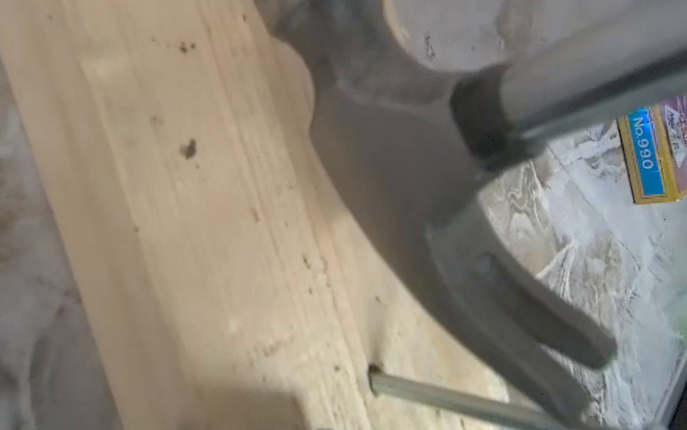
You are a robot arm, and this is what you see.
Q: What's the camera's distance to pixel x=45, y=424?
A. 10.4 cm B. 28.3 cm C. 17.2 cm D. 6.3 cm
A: A. 10.4 cm
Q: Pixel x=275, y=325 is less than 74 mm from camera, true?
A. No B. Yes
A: A. No
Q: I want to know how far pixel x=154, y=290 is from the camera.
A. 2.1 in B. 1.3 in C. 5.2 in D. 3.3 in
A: D. 3.3 in
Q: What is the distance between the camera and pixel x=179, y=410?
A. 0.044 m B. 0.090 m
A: B. 0.090 m
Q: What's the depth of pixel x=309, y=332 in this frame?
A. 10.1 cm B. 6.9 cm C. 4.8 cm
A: A. 10.1 cm
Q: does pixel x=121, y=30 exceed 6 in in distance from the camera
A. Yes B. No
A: B. No
